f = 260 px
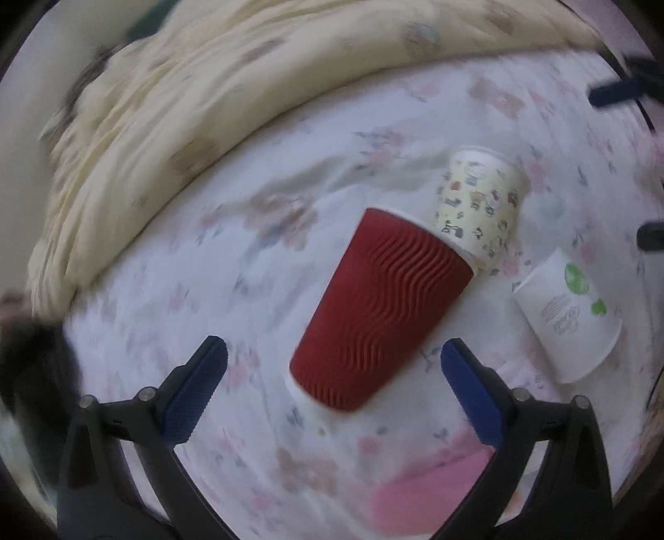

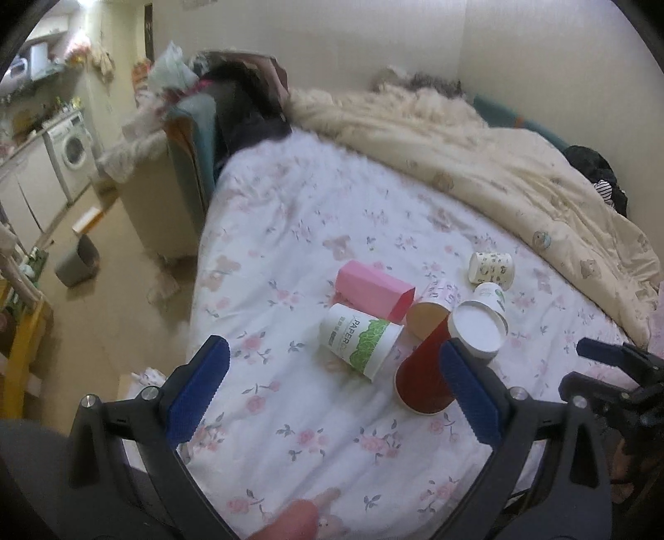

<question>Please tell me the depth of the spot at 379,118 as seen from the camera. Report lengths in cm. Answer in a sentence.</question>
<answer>Looking through the camera, the spot at 379,118 is about 75.5cm away.</answer>
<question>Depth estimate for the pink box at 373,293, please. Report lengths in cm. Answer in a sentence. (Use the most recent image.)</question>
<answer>Seen from the camera, the pink box at 373,293 lies at a depth of 30.8cm.</answer>
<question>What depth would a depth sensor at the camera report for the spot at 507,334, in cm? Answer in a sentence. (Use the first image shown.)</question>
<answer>By my estimate, the spot at 507,334 is 16.2cm from the camera.</answer>
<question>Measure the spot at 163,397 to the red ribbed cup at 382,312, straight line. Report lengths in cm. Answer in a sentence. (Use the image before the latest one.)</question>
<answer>The spot at 163,397 and the red ribbed cup at 382,312 sit about 10.7cm from each other.</answer>
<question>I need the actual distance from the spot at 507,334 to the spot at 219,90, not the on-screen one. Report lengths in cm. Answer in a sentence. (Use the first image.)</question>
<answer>The distance of the spot at 507,334 from the spot at 219,90 is about 35.5cm.</answer>
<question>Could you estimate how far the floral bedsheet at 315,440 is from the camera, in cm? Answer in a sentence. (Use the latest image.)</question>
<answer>From the lens, the floral bedsheet at 315,440 is about 21.5cm away.</answer>
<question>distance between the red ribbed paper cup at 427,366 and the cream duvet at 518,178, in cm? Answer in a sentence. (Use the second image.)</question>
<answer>The red ribbed paper cup at 427,366 and the cream duvet at 518,178 are 70.9cm apart.</answer>
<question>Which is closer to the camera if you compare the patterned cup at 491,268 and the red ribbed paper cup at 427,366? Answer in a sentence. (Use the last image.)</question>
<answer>Between the patterned cup at 491,268 and the red ribbed paper cup at 427,366, the one closer to the camera is the red ribbed paper cup.</answer>
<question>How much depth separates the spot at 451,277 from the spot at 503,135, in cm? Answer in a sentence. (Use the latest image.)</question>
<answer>The depth gap between the spot at 451,277 and the farther spot at 503,135 is 35.4cm.</answer>
